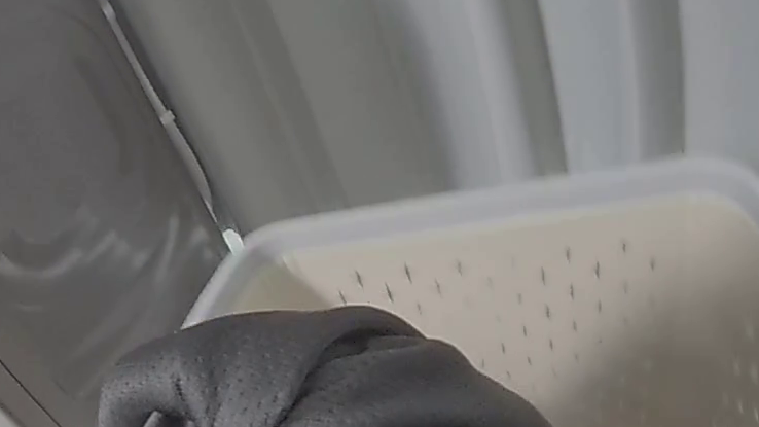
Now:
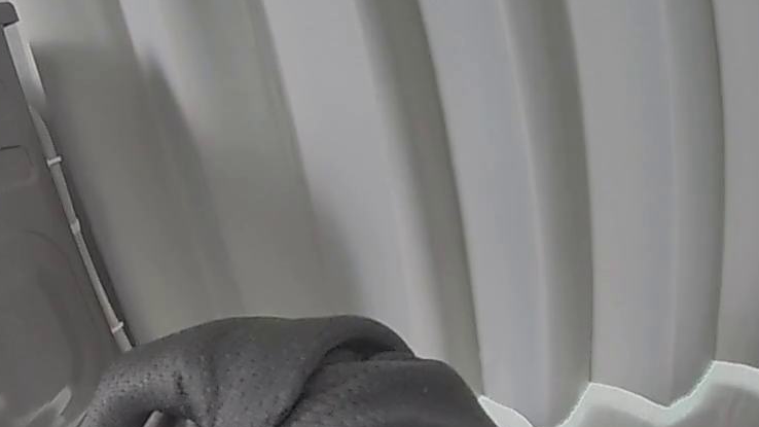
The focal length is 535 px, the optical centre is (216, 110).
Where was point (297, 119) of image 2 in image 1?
out of view
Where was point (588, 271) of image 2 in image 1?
[676, 16]
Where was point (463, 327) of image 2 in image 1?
[539, 80]
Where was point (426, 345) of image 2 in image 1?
[498, 103]
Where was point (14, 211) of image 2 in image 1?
out of view
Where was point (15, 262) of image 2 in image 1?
[44, 42]
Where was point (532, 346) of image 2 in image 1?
[620, 104]
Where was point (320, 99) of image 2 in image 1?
out of view
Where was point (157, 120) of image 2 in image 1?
out of view
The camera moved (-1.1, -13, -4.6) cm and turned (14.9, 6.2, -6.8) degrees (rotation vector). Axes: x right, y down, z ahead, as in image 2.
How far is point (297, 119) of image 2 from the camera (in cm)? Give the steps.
Same point in image 1: out of view, so can't triangulate
Depth ≈ 78.2 cm
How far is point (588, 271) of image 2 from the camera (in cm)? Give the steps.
Same point in image 1: (676, 16)
Lens distortion: too large to triangulate
Depth ≈ 64.5 cm
